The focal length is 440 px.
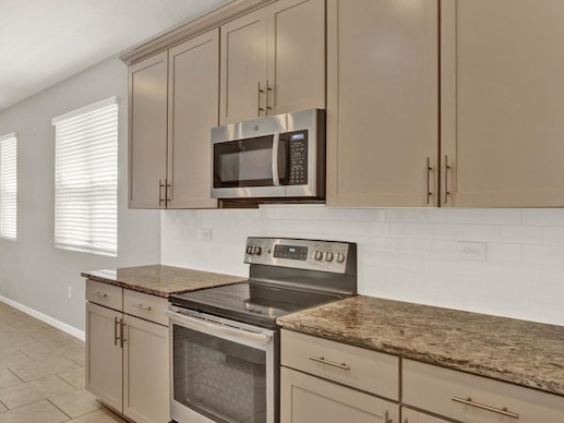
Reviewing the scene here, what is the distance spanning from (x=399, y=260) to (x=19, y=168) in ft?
17.8

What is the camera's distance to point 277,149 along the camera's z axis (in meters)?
2.08

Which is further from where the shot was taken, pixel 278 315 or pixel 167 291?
pixel 167 291

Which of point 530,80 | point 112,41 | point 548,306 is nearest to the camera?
point 530,80

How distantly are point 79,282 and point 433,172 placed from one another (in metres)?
3.95

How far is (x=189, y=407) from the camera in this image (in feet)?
7.31

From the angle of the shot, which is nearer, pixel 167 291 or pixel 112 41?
pixel 167 291

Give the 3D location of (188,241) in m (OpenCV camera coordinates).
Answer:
(-0.68, 0.22, 3.19)

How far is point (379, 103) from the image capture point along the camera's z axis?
1.79 metres

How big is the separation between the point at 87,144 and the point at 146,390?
2675 mm

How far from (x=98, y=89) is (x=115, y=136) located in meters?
0.55

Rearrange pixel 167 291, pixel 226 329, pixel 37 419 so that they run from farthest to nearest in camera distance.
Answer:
pixel 37 419 > pixel 167 291 > pixel 226 329

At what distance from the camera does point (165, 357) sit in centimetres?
237

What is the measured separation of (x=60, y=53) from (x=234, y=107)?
91.9 inches

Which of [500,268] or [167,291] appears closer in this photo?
[500,268]

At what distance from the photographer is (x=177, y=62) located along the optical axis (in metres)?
2.77

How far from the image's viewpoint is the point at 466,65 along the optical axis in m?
1.54

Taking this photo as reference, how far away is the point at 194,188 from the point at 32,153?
3747mm

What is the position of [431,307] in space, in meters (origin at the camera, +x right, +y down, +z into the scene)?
(0.66, 0.42, 1.92)

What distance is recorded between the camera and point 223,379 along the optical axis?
2.07 metres

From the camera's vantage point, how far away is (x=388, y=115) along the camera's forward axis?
1.76 m

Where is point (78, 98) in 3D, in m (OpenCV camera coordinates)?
(-2.04, -1.13, 4.42)

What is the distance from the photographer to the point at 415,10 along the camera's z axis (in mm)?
1672
